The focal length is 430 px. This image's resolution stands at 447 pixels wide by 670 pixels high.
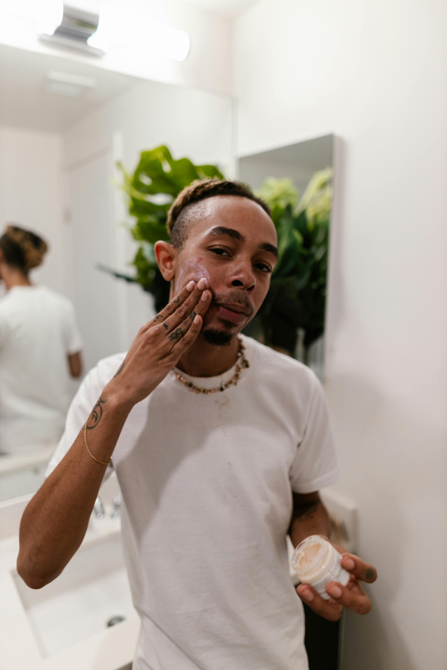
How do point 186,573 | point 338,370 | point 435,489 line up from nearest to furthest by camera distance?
point 186,573
point 435,489
point 338,370

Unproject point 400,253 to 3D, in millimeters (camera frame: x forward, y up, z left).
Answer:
(1051, 201, -437)

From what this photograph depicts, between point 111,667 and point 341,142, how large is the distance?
132 centimetres

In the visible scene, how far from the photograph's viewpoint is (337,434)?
127 centimetres

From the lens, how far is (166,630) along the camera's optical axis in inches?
27.7

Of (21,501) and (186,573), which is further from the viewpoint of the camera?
(21,501)

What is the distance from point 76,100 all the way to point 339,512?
1417 mm

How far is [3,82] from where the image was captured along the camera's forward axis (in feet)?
3.65

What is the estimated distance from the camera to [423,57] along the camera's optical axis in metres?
0.95

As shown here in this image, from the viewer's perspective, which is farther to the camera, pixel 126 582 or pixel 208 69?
pixel 208 69

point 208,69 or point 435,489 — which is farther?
point 208,69

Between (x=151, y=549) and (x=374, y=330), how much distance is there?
776mm

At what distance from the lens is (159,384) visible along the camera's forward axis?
0.67 meters

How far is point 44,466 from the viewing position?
1205 millimetres

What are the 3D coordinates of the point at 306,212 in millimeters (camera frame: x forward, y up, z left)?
(1262, 365, -247)

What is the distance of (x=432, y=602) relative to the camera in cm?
105

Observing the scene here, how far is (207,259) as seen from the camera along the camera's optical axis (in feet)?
2.20

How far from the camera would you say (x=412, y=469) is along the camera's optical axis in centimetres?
107

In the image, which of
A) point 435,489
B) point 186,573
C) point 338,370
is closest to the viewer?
point 186,573

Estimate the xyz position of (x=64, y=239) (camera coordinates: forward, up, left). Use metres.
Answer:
(1.21, 0.27, 0.45)

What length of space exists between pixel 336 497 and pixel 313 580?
0.74 m

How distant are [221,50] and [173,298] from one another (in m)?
1.26

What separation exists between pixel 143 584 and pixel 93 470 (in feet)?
0.92
